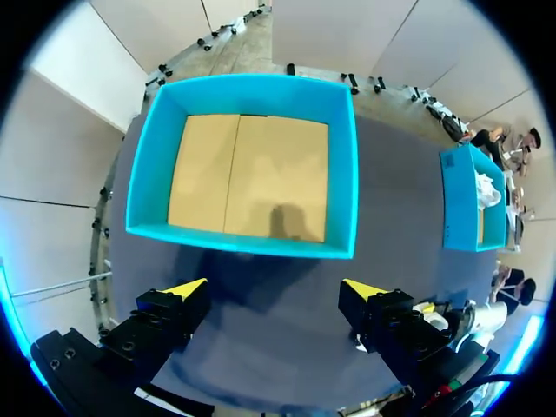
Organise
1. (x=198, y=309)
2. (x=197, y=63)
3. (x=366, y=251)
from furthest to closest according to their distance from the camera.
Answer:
(x=197, y=63), (x=366, y=251), (x=198, y=309)

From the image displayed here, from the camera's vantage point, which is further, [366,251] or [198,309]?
[366,251]

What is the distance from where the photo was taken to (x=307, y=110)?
356mm

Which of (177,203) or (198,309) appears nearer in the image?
(198,309)

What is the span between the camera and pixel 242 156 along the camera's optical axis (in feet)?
1.265

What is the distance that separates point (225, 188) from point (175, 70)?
1915 mm

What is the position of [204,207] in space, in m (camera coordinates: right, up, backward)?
(-0.155, 0.012, -0.378)

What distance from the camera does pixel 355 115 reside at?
0.401 metres

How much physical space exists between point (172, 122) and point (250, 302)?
443mm

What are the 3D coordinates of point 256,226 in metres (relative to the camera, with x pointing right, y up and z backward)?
(-0.040, -0.028, -0.376)

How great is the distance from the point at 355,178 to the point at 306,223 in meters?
0.158

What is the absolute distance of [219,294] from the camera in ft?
1.222

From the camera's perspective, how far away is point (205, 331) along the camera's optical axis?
36.7 centimetres

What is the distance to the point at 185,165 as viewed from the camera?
38.2cm

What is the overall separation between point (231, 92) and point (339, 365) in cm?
73.0

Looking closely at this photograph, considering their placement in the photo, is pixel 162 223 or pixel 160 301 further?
pixel 162 223

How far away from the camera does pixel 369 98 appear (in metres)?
1.254

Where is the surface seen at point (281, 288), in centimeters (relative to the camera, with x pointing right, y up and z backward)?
(1.2, -16.5, -37.5)

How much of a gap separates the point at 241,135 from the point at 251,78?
14.1cm

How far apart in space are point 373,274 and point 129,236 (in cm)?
63.2

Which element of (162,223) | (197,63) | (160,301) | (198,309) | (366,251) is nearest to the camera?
(160,301)

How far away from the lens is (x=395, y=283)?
37.8 centimetres

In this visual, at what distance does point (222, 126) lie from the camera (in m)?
0.388
